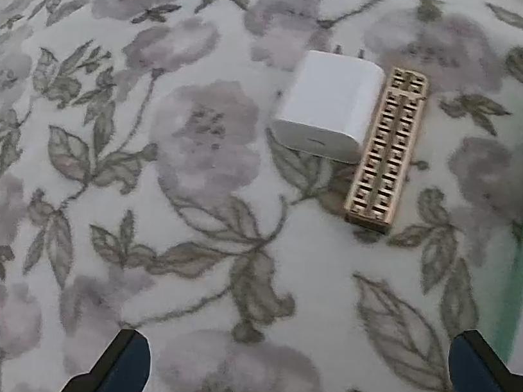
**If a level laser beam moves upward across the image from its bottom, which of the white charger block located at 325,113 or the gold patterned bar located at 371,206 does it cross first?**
The gold patterned bar.

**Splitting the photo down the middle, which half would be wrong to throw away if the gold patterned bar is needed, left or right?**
Right.

